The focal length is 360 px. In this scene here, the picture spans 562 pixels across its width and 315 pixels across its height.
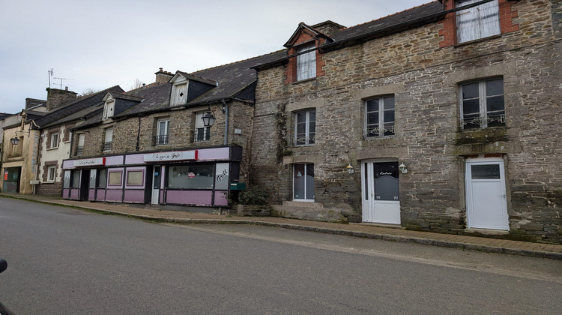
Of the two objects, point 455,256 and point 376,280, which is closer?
point 376,280

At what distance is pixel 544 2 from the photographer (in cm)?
893

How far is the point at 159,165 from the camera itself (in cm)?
1664

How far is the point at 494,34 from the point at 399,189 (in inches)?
194

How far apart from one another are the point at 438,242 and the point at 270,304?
5.78 m

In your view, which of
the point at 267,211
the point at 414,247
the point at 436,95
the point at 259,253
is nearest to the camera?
the point at 259,253

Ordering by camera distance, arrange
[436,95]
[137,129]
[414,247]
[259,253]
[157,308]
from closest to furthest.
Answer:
[157,308] → [259,253] → [414,247] → [436,95] → [137,129]

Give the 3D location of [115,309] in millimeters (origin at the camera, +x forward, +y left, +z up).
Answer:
(3613, 1674, -1530)

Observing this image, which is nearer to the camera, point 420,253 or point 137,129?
point 420,253

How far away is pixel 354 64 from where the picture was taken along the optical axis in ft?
39.5

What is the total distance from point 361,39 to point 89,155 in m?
16.6

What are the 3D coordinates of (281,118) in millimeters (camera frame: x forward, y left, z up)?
(13789, -14, 1485)

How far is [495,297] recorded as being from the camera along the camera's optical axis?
452cm

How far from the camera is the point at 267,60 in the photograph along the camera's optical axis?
639 inches

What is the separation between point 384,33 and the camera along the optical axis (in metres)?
11.4

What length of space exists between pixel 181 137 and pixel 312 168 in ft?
21.0

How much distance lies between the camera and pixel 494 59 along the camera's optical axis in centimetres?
938

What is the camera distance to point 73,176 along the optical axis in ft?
70.1

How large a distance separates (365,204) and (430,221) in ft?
6.89

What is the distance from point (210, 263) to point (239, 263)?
45cm

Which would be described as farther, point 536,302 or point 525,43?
point 525,43

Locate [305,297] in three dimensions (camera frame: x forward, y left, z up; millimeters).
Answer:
(4160, -283, -1622)

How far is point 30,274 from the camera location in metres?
4.75
